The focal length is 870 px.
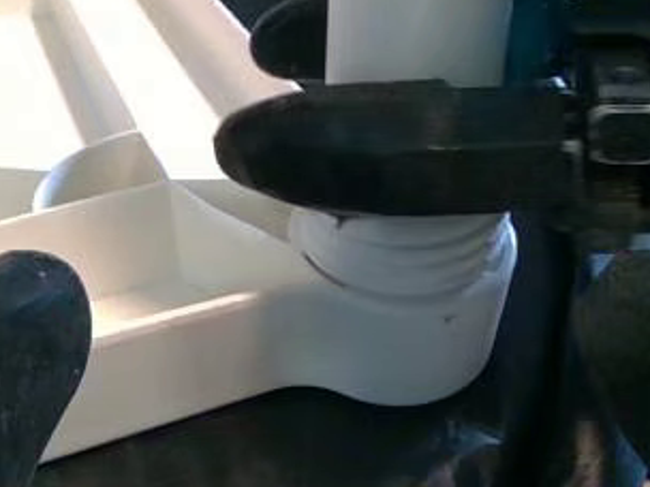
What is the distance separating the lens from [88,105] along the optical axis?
0.302 meters

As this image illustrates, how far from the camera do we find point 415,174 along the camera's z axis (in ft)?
0.524

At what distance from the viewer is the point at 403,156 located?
0.158 metres

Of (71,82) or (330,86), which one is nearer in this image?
(330,86)

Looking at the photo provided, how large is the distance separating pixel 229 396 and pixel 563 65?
10.4 cm

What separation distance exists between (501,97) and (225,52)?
162 millimetres

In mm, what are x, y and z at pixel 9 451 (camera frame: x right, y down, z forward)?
(-28, 19, 78)

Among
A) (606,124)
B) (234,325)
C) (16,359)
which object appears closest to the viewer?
(16,359)

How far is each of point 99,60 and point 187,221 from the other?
85 millimetres

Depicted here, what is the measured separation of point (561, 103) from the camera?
0.158 meters

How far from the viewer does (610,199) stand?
0.162 m

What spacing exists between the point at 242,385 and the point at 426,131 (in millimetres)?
81

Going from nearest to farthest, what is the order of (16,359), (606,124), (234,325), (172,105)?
(16,359) < (606,124) < (234,325) < (172,105)

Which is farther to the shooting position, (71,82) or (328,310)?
(71,82)

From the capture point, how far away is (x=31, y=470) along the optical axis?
0.281 ft

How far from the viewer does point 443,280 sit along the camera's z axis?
192 millimetres

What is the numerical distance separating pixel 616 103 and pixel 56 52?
0.254 m

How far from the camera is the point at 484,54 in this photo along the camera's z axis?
16.8cm

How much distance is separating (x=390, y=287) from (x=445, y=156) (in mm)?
43

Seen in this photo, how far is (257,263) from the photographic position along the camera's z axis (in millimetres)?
206

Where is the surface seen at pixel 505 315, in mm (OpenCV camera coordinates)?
(46, 18, 227)

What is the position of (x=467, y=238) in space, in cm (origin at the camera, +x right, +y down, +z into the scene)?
(3.0, -0.1, 18.7)

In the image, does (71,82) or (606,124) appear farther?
(71,82)
